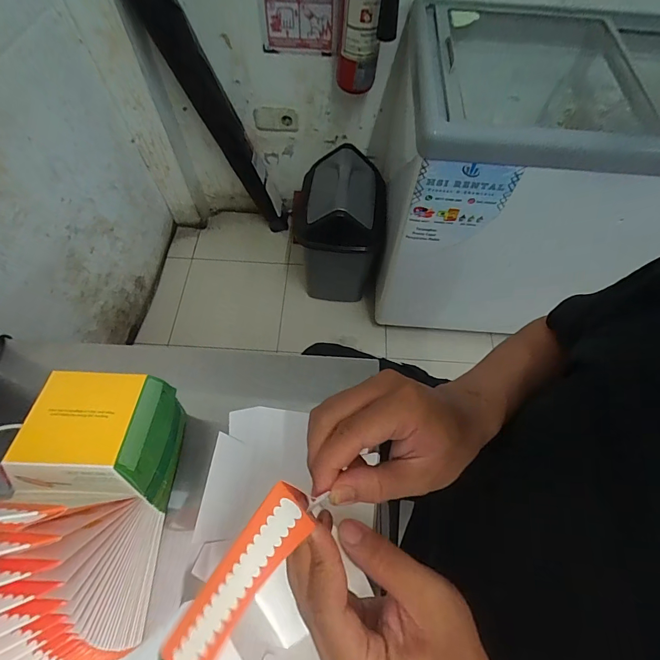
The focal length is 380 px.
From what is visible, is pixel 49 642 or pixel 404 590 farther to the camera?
pixel 49 642

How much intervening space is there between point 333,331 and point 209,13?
0.999 m

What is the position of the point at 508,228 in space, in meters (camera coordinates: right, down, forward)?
(0.446, -0.253, 0.948)

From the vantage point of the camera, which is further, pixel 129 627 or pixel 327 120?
pixel 327 120

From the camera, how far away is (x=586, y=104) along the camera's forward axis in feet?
3.375

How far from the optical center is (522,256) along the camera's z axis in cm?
104.0

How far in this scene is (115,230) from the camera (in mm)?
1217

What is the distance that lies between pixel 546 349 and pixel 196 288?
127.9 cm

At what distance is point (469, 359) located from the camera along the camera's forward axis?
139.7 cm

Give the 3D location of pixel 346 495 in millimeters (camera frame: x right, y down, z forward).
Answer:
(11, 106, 245)

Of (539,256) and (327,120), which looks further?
(327,120)

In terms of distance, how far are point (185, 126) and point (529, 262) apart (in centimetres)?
117.7

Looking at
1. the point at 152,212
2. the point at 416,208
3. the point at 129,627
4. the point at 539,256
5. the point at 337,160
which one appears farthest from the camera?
the point at 152,212

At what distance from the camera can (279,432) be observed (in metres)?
0.438

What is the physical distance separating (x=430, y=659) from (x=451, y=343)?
4.169 feet

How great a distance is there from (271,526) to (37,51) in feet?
3.733

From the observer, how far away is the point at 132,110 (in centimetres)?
114.4

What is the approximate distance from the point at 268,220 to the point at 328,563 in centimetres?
158.7

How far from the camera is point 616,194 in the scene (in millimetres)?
832

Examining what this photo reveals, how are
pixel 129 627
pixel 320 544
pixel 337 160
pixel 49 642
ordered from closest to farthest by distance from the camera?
pixel 320 544 < pixel 49 642 < pixel 129 627 < pixel 337 160

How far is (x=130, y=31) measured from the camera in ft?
3.129

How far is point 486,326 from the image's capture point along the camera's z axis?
132.2 centimetres

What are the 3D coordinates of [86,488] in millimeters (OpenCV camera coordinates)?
(-215, 140, 336)
